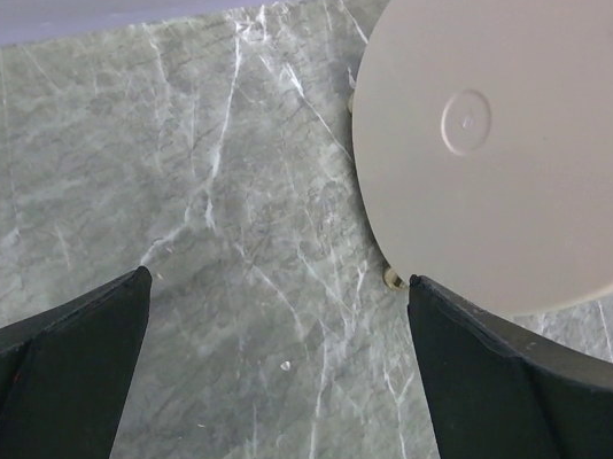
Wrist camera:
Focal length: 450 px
Relative to the camera, the spot at (227, 420) sits at a depth of 11.4 inches.
The nearer to the camera, of the spot at (294, 201) and the spot at (605, 113), is the spot at (605, 113).
The spot at (285, 383) and the spot at (227, 420) are 1.8 inches apart.
The depth of the spot at (285, 383) is 12.4 inches.
The estimated depth of the spot at (445, 16) from the camera is 10.5 inches.
distance from the spot at (445, 16) to the spot at (605, 113) is roughly 4.5 inches
The picture puts the spot at (529, 57) at a depth of 8.7 inches.
